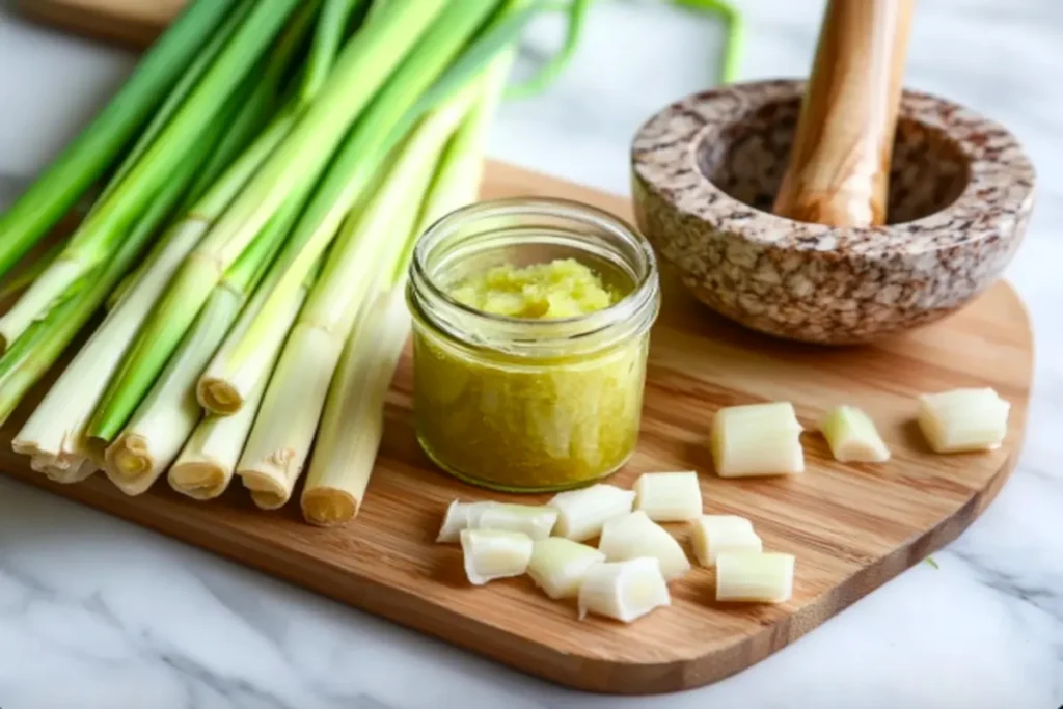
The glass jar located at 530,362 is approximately 66 millimeters in width.
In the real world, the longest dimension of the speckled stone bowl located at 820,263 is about 118 millimeters.
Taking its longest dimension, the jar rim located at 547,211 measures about 70 millimeters.
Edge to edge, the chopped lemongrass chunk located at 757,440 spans 25 millimeters.
